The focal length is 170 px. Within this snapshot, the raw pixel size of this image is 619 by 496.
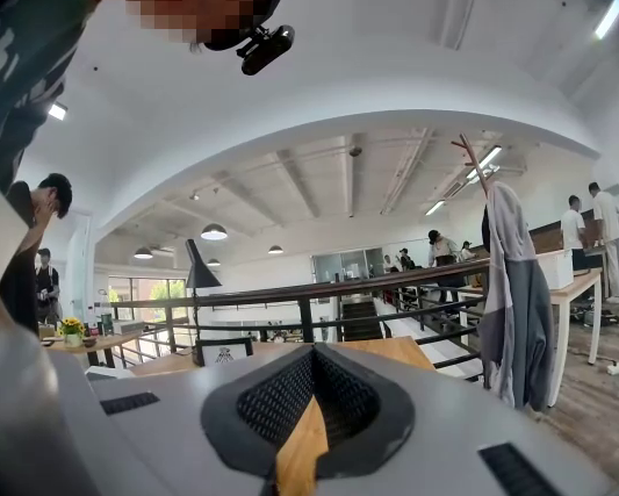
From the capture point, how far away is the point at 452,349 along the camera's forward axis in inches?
53.34

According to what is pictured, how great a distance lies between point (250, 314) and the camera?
564.7 centimetres

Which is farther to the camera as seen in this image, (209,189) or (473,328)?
(209,189)

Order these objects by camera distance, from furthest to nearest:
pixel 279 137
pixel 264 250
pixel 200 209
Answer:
pixel 264 250 > pixel 200 209 > pixel 279 137

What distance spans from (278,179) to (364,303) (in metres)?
4.681

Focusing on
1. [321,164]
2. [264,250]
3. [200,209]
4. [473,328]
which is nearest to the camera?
[473,328]

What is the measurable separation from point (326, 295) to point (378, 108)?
1.360 meters

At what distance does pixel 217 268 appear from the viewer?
640.4 centimetres

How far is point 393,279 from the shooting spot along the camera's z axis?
90.0 centimetres

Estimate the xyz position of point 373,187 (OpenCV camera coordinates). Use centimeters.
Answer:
(183.6, -176.8, 479.7)

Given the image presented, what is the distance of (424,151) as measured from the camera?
304.1cm

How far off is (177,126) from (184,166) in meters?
0.853

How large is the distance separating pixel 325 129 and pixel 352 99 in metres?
0.334

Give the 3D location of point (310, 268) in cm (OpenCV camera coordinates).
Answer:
(3.6, 69.3, 576.8)

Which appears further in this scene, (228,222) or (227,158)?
(228,222)

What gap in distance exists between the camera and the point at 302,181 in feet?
14.640

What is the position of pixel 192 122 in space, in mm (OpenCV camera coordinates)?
(-1312, -1413, 1542)

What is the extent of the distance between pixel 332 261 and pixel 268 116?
4873mm

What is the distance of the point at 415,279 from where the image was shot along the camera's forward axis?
0.862 meters

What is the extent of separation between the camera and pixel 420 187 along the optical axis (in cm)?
448.4

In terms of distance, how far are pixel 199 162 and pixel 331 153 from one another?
106.33 inches

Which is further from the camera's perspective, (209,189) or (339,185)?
(339,185)

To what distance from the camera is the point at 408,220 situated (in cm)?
560.2
